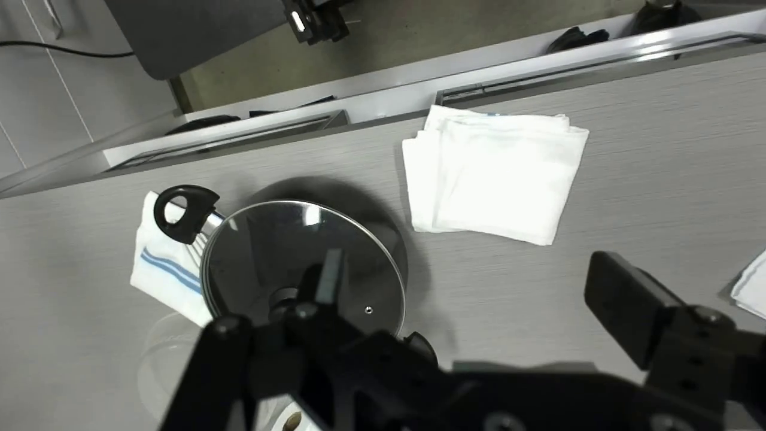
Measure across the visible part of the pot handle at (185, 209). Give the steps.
Actual size ≈ 5.5 cm
Edges: (160, 194), (204, 222)
Size in the image = √((204 - 160)² + (222 - 194)²) = 52 px
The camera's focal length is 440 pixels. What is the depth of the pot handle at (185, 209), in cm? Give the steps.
Distance = focal length × actual size / size in the image = 440 × 5.5 / 52 = 46.5 cm
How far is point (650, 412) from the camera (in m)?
0.075
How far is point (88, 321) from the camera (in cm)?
73.9
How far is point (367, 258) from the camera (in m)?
0.478
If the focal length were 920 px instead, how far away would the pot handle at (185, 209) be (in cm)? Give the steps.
Distance = focal length × actual size / size in the image = 920 × 5.5 / 52 = 97.3 cm
